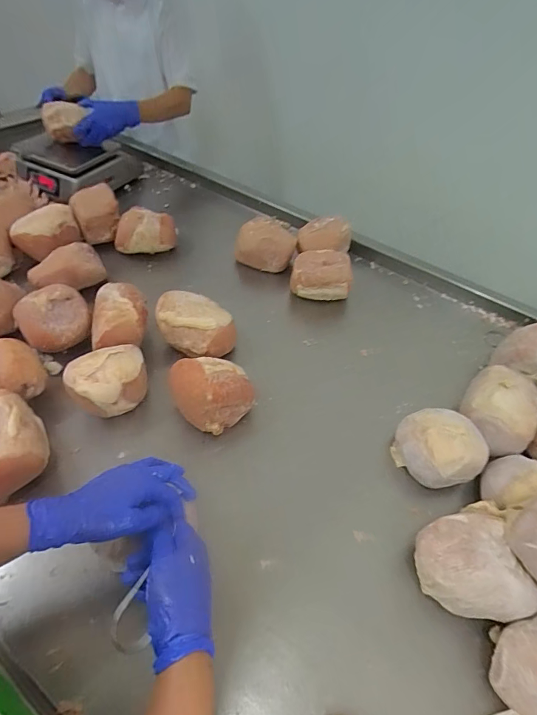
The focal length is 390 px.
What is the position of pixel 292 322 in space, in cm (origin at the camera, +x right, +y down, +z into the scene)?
(5.1, -7.4, 82.6)

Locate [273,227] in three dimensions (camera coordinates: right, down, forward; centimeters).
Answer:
(1.1, -30.4, 91.1)

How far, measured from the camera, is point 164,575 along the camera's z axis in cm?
35.5

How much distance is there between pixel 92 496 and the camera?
1.339 ft

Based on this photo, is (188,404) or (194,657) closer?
(194,657)

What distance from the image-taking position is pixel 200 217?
1.136 meters

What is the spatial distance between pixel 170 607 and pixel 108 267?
0.837m

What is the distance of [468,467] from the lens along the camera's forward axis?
0.580m

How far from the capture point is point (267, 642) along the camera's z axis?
474 millimetres

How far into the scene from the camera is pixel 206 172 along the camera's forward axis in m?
1.166

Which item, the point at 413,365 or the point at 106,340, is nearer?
the point at 106,340

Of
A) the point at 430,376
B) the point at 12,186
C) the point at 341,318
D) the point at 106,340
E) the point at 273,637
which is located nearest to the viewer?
the point at 273,637

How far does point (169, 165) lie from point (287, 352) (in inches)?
33.07

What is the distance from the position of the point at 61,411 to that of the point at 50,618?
0.312 metres

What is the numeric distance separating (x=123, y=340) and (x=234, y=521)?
0.364 metres

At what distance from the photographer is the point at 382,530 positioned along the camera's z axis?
1.872 ft

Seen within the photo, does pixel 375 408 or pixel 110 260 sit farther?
pixel 110 260

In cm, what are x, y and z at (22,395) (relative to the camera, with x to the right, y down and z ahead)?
(-38.3, 5.9, 60.5)

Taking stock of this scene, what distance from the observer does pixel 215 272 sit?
99.3cm

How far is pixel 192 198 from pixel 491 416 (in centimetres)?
96.9

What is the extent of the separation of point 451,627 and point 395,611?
7.2 centimetres

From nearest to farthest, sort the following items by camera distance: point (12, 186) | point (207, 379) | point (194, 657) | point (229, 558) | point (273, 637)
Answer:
point (194, 657)
point (273, 637)
point (229, 558)
point (207, 379)
point (12, 186)

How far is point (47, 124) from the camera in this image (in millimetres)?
1099
